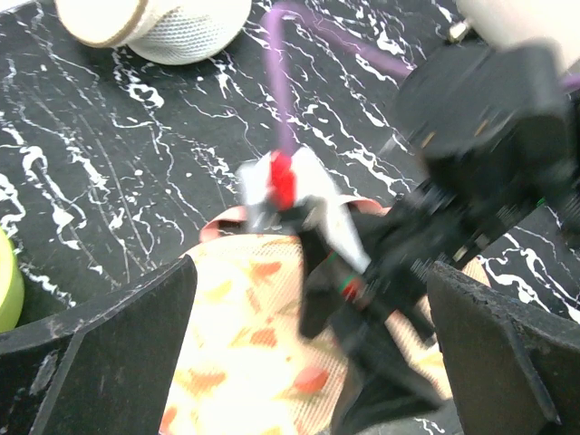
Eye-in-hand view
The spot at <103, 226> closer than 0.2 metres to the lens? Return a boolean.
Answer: False
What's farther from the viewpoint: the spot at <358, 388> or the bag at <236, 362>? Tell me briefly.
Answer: The bag at <236, 362> is further.
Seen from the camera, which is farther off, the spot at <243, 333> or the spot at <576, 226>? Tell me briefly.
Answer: It would be the spot at <243, 333>.
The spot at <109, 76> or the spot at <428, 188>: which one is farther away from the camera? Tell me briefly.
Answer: The spot at <109, 76> is the farther one.
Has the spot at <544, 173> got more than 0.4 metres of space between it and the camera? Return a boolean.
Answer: False
